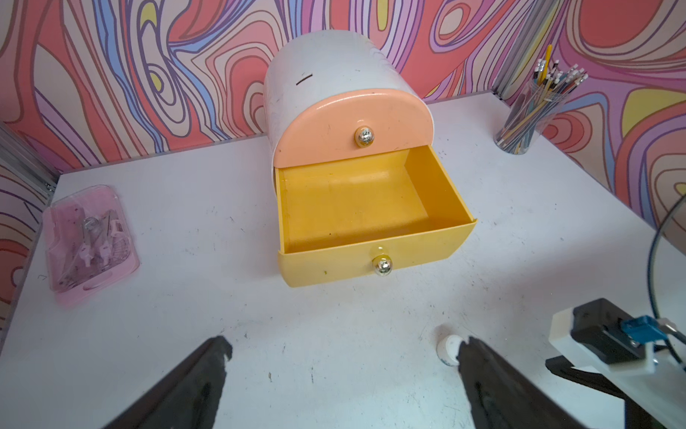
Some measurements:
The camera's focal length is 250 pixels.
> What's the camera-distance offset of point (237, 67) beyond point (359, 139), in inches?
8.6
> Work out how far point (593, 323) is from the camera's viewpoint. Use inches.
8.8
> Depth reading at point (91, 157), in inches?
20.6
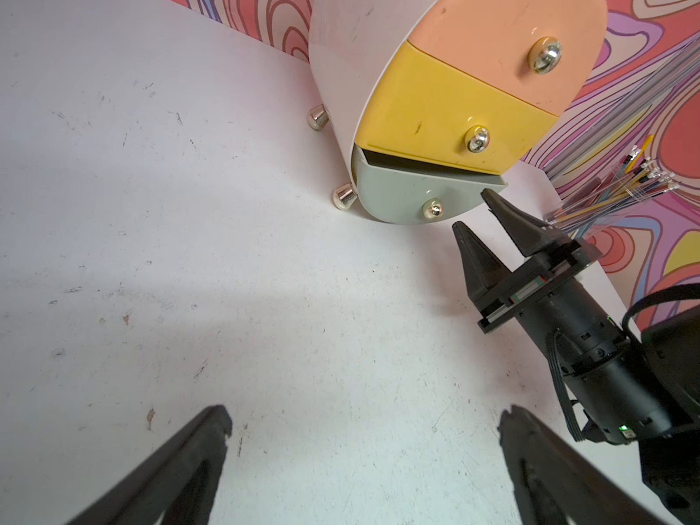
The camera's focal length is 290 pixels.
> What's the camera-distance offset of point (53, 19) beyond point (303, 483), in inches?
3.6
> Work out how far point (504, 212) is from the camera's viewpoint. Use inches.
9.9
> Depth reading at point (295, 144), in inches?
14.2
